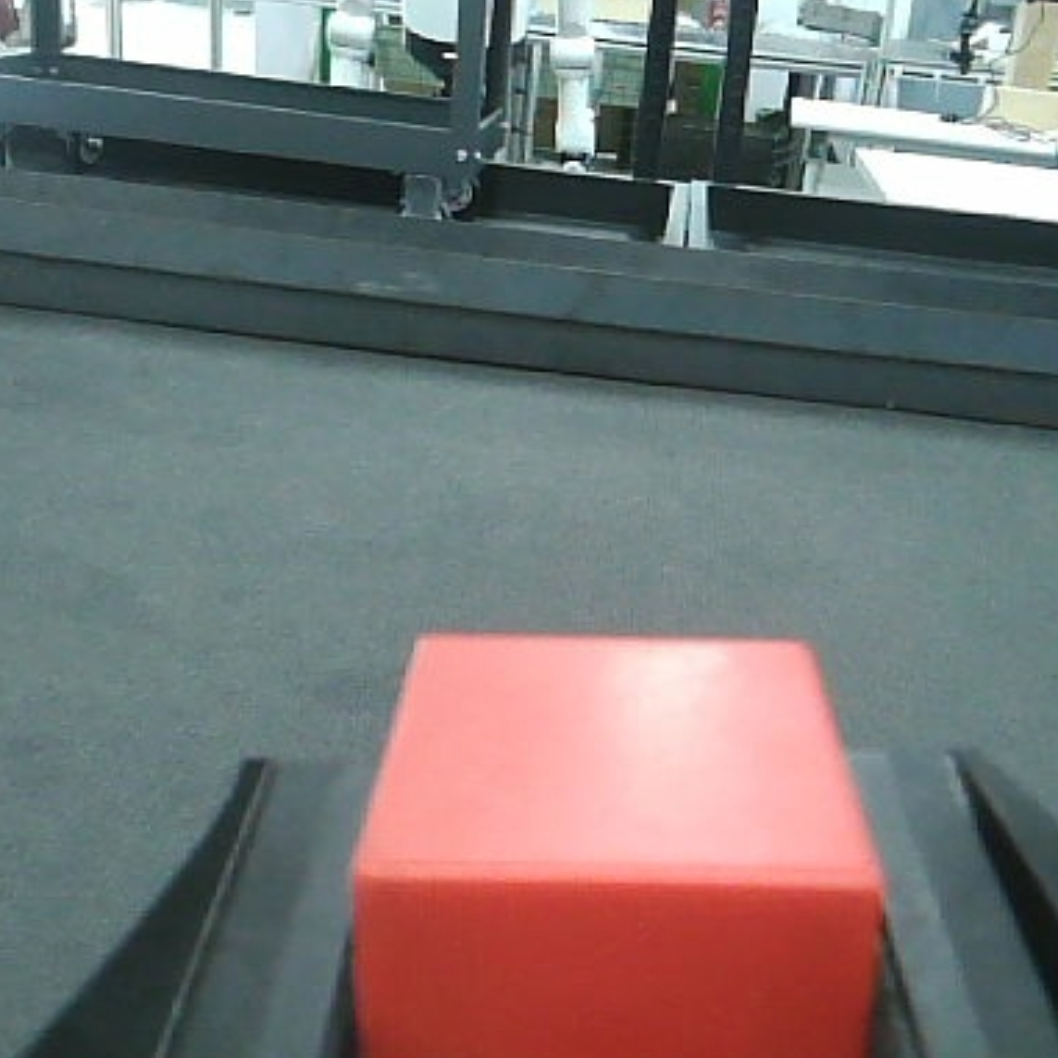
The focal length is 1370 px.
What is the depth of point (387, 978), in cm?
8.7
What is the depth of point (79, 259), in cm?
100.7
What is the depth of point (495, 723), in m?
0.101
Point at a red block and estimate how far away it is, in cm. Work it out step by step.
Pixel: (623, 881)
Edge pixels: (356, 910), (881, 910)
Apparent size = 881 - 356 = 525 px
Physical size ≈ 3.4 cm
Distance from the camera = focal length · physical size / apparent size = 1370 · 3.4 / 525 = 8.9 cm
